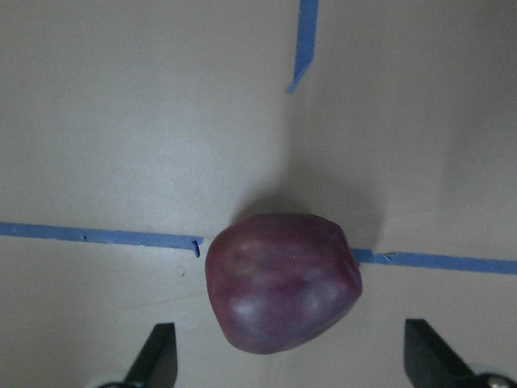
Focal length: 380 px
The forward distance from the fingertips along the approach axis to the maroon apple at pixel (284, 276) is 4.0 cm.
